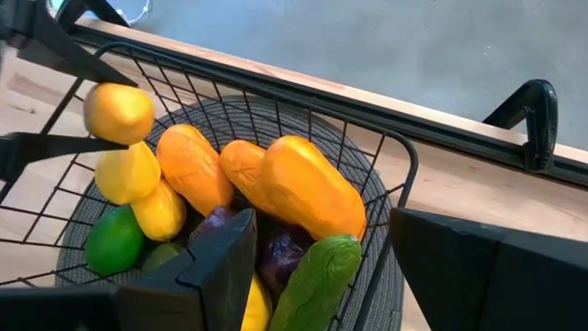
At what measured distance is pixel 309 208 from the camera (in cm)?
25.0

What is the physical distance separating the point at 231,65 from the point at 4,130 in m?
0.32

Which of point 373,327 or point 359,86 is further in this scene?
point 359,86

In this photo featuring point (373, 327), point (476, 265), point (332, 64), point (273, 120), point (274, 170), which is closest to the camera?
point (476, 265)

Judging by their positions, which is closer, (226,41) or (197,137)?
(197,137)

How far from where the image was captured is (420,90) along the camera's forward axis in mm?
1253

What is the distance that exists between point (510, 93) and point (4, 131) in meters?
1.47

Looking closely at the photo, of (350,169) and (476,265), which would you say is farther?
(350,169)

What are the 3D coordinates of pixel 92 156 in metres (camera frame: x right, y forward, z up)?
(-0.250, 0.385, 0.011)

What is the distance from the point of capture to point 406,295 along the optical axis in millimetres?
301

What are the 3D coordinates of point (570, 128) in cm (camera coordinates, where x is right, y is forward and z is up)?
(101.3, 113.0, 13.4)

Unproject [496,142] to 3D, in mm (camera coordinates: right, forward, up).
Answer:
(212, 323, 24)

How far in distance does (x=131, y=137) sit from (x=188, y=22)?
1.50m

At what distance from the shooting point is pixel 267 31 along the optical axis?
1449mm

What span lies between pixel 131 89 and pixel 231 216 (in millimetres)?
132

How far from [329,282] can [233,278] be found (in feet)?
0.47

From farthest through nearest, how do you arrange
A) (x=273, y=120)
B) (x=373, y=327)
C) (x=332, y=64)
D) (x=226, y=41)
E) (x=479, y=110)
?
(x=226, y=41)
(x=332, y=64)
(x=479, y=110)
(x=273, y=120)
(x=373, y=327)

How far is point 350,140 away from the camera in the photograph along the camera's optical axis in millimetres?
353

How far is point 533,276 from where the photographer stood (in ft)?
0.17

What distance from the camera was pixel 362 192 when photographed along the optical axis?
0.33 meters

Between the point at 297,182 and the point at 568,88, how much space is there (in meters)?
1.43

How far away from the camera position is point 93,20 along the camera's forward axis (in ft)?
1.45

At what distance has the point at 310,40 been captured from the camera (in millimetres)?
1400
